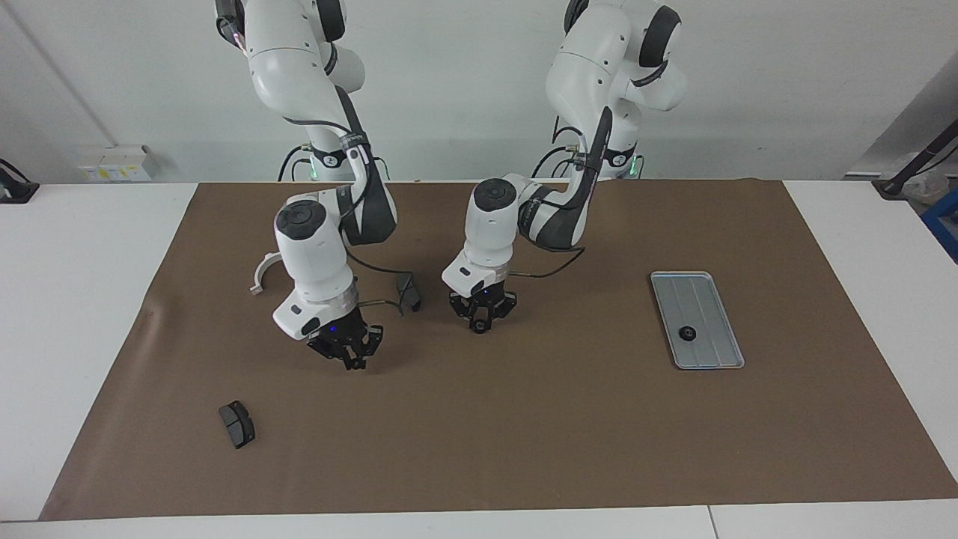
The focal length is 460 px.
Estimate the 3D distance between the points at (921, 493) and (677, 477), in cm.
43.6
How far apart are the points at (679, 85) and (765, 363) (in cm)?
65.6
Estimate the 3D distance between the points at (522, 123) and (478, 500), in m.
1.462
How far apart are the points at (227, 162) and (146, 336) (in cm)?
120.5
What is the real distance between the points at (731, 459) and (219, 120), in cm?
196.3
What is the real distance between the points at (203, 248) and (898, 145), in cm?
307.6
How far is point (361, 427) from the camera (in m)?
0.858
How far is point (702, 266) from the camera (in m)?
1.092
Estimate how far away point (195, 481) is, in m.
0.797
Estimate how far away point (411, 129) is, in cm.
185.1
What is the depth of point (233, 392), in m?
0.891
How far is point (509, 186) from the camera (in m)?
0.736
